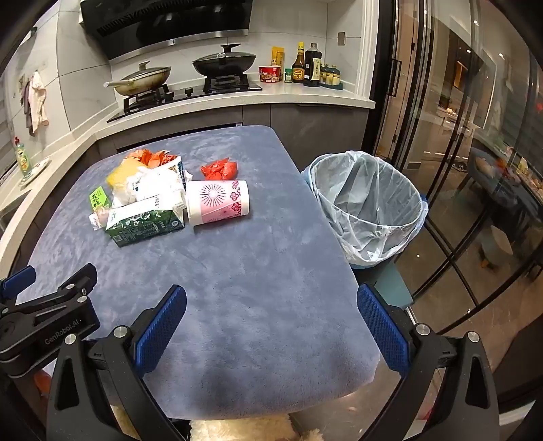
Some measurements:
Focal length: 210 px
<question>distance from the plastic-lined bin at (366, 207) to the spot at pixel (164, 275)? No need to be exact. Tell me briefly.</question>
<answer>Best guess: 491 millimetres.</answer>
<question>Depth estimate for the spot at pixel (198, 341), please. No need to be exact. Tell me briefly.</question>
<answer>Looks like 187 millimetres.</answer>
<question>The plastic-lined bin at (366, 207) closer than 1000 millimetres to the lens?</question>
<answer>yes</answer>
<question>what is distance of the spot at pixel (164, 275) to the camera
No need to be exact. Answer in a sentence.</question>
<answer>Its depth is about 241 millimetres.</answer>
